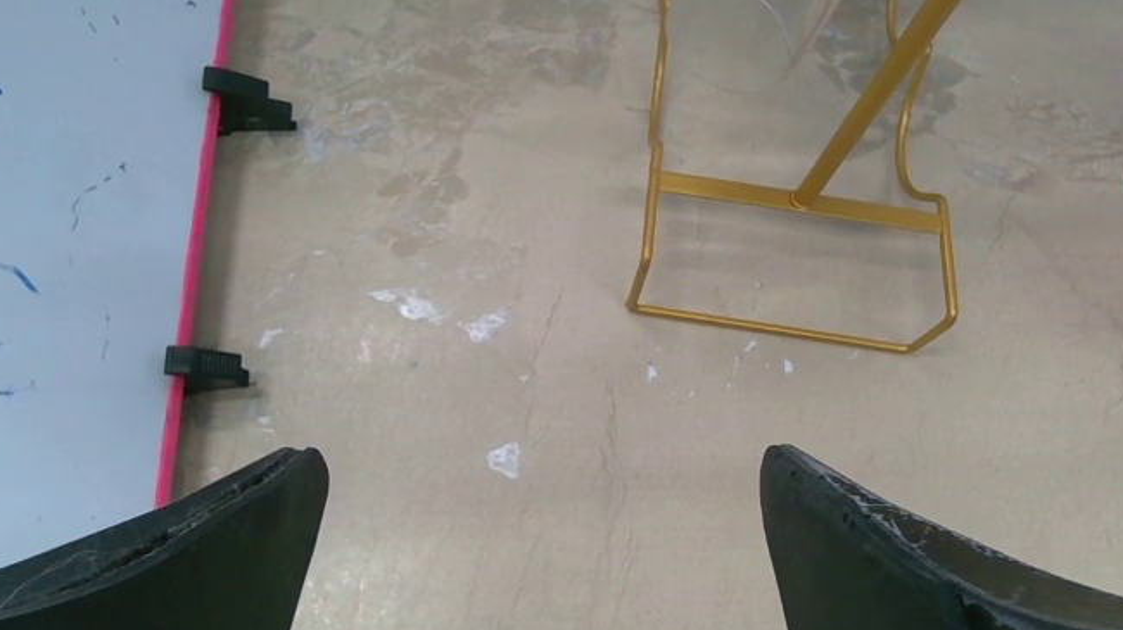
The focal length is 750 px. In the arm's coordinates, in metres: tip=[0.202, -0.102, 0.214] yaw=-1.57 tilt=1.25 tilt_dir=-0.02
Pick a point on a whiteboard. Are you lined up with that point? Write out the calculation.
Whiteboard: at (35, 30)
Spot straight below the gripper: (530, 578)
Gap right in the image: about -0.220 m
Gap up in the image: about 0.211 m
Image right, in the arm's axes = (cos(yaw), sin(yaw)) = (cos(-1.57), sin(-1.57)) = (0.001, -1.000)
Image up, in the arm's axes = (-sin(yaw), cos(yaw)) = (1.000, 0.001)
Move = gap right * image right + gap up * image up = -0.220 * (0.001, -1.000) + 0.211 * (1.000, 0.001) = (0.211, 0.220) m
Target = tip + move = (0.202, -0.102) + (0.211, 0.220) = (0.413, 0.118) m
Distance to move = sqrt(0.211^2 + 0.220^2) = 0.305 m
Lined up (within 0.02 m)? 0.305 >= 0.02, so no
